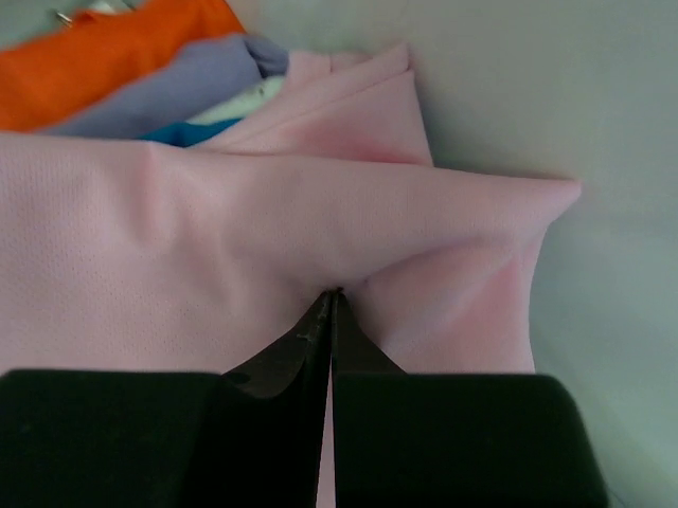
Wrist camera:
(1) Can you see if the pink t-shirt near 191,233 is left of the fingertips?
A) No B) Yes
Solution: B
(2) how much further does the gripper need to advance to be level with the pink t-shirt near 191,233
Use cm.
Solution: 1.4 cm
